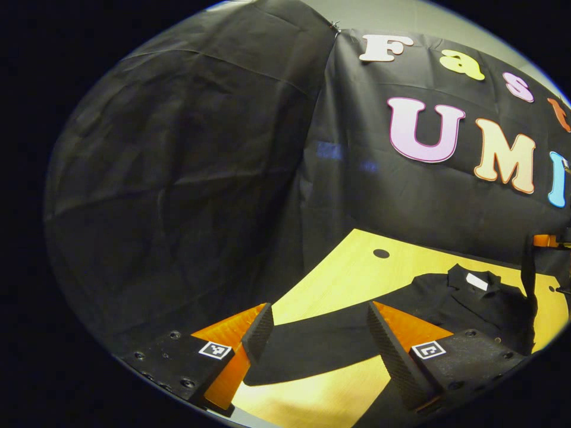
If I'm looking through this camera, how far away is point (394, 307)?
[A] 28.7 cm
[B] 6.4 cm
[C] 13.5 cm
[A]
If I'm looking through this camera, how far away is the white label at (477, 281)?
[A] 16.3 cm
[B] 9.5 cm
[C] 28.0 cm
[C]
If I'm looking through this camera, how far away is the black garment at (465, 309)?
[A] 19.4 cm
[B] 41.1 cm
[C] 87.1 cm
[A]
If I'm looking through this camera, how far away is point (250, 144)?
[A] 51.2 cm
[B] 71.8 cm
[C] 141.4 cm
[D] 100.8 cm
[A]
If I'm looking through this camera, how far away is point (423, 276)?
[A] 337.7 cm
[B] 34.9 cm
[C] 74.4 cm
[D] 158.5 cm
[B]
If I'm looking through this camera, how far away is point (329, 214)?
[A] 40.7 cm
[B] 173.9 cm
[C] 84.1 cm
[C]
